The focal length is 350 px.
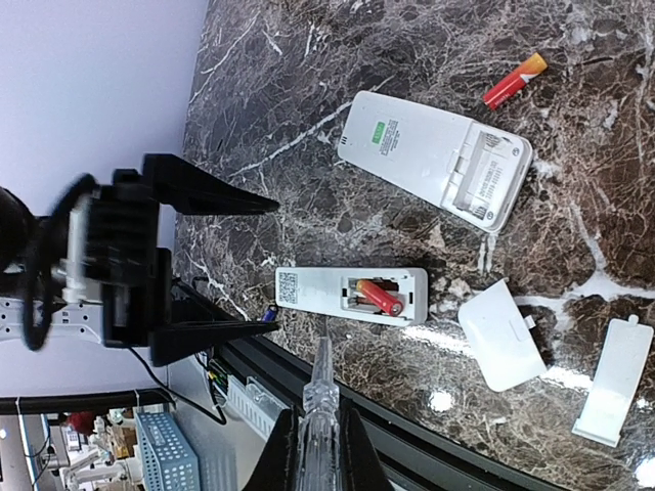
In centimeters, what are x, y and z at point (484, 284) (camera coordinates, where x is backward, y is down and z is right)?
(-18.1, 2.2, 9.4)

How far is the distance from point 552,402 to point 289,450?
15.2 cm

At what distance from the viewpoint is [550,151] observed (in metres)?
0.150

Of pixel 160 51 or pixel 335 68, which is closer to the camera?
pixel 335 68

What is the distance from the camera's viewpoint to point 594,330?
13.0 centimetres

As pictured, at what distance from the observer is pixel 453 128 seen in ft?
0.588

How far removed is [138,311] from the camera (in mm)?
178

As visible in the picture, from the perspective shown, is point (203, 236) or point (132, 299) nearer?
point (132, 299)

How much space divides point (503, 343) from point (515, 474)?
0.084 m

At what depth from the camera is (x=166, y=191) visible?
190 mm

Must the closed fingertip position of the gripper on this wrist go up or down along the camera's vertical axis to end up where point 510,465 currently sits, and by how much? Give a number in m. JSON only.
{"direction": "down", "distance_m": 0.075}

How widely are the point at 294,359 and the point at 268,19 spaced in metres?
0.416

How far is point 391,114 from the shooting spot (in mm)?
215

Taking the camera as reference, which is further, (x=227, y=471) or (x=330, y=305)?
(x=227, y=471)

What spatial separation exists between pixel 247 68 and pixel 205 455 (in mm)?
637

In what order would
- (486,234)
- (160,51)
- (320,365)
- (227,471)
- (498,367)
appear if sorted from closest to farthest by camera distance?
1. (320,365)
2. (498,367)
3. (486,234)
4. (227,471)
5. (160,51)

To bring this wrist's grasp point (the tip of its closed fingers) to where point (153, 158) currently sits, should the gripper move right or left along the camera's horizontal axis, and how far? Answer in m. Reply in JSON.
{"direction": "left", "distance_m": 0.093}

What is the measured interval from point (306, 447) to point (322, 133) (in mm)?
268

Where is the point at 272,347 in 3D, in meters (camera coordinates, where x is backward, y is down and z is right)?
(-0.356, 0.106, -0.047)

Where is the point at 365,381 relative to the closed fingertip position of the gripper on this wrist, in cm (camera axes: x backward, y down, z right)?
(-15.6, 5.0, 3.6)

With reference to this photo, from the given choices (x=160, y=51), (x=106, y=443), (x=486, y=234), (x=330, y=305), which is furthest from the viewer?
(x=106, y=443)

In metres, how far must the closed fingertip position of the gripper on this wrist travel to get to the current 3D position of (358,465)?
0.031

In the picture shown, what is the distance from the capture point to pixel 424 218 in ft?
0.709

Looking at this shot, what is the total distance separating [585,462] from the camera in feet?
0.393

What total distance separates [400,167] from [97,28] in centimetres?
74.1

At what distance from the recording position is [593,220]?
13.3 centimetres

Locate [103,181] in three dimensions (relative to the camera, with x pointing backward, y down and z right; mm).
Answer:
(-604, -129, -427)
